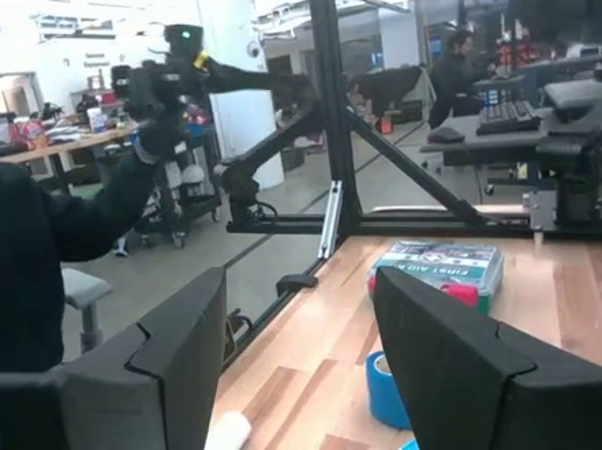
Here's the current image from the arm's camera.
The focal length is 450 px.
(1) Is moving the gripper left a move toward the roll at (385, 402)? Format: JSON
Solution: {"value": false}
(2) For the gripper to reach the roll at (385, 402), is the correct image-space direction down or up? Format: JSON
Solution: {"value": "down"}
